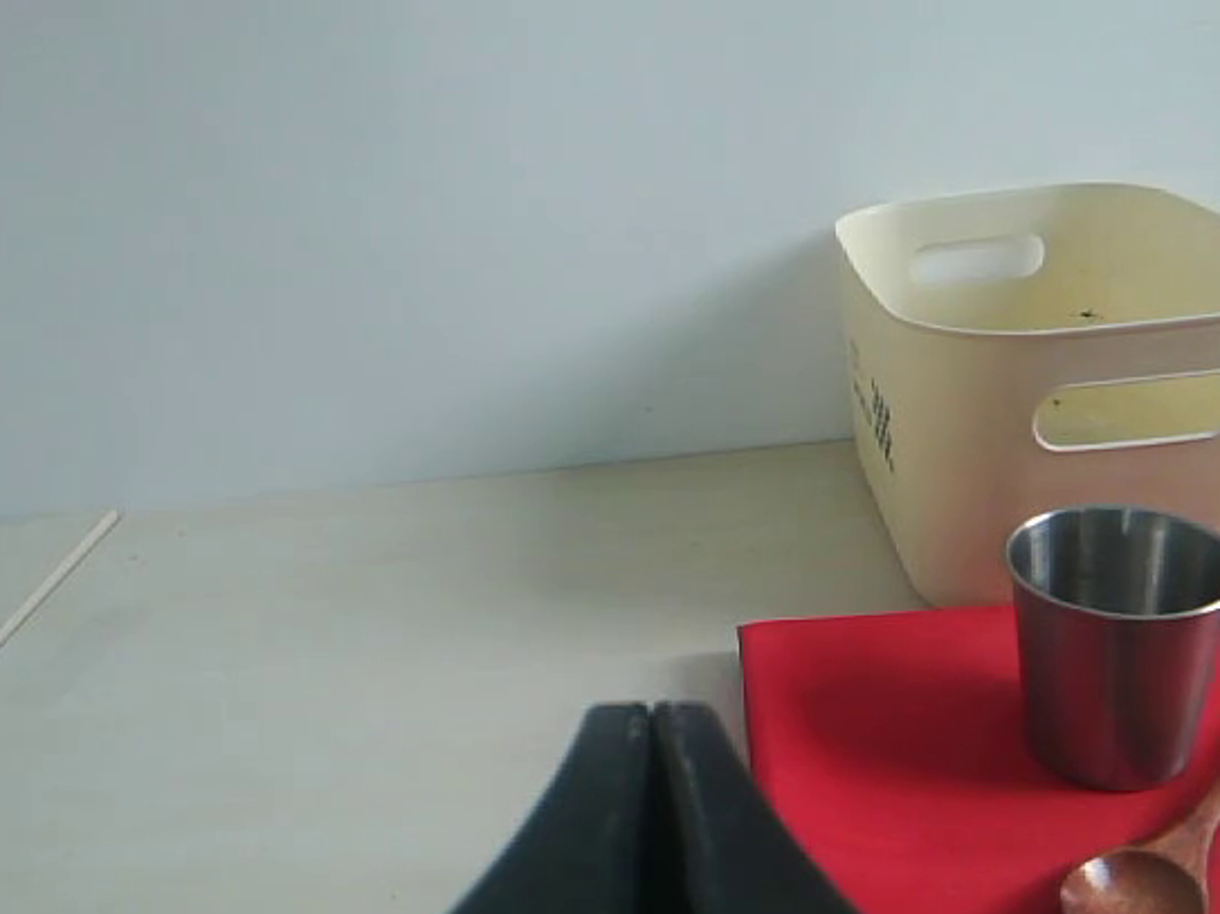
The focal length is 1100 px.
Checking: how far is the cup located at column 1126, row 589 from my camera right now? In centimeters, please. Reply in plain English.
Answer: The distance between the lens and the cup located at column 1126, row 589 is 39.6 centimeters.
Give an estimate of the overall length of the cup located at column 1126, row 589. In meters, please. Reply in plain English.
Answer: Tip to tip, the cup located at column 1126, row 589 measures about 0.097 meters.
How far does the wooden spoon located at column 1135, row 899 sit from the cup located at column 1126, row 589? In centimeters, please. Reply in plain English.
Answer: The wooden spoon located at column 1135, row 899 lies at a distance from the cup located at column 1126, row 589 of about 11.3 centimeters.
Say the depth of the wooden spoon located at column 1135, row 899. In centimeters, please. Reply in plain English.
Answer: The z-distance from the camera to the wooden spoon located at column 1135, row 899 is 32.6 centimeters.
